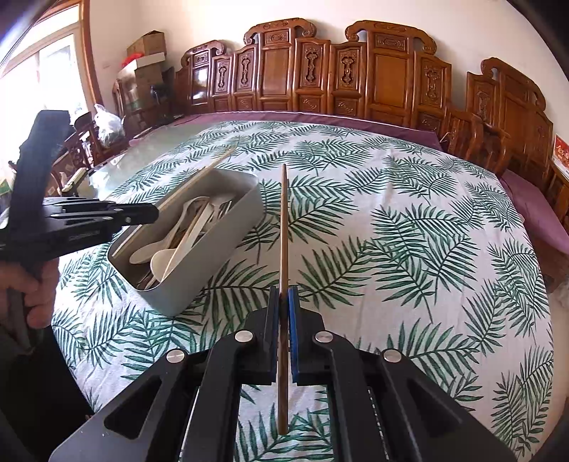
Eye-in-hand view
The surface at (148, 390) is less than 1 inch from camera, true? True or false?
false
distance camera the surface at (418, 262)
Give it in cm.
23.2 centimeters
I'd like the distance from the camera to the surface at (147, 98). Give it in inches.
52.5 inches
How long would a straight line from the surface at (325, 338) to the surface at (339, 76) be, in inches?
53.1 inches
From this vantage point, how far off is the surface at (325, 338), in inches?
3.1 inches
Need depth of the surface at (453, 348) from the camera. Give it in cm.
15.1 centimeters
